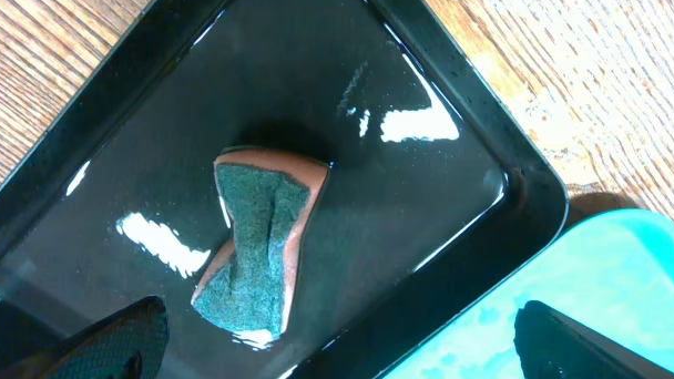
Q1. Please report the distance between the lens and the spot at pixel (326, 195). I need it in inches. A rough figure will do. Spell it out.
A1. Eight inches.

Q2. In three-dimensional space, how far apart are the spot at pixel (326, 195) and the green-and-pink sponge at (258, 249) in inches? A rough figure will do. Spell it out.
A2. Two inches.

Q3. distance camera the green-and-pink sponge at (258, 249)
I need it in inches. A rough figure will do. Spell it out.
A3. Seven inches.

Q4. Find the depth of the spot at pixel (67, 120). I need it in inches. A rough figure will do. Spell it out.
A4. Six inches.

Q5. Give the 3D distance separating the spot at pixel (42, 30) and the spot at pixel (367, 41). I need it in inches. A rough figure will do. Spell it out.
A5. Six inches.

Q6. In three-dimensional space, how far apart are the spot at pixel (300, 11) and the spot at pixel (213, 304) in inches? A rough figure will do. Spell it out.
A6. Six inches.

Q7. Give the depth of the spot at pixel (512, 100) relative to the camera. I need it in inches. A rough figure will do. Spell it out.
A7. Seven inches.

Q8. In this image, is the spot at pixel (300, 11) over 3 inches away from the camera? True or false?
A8. True.

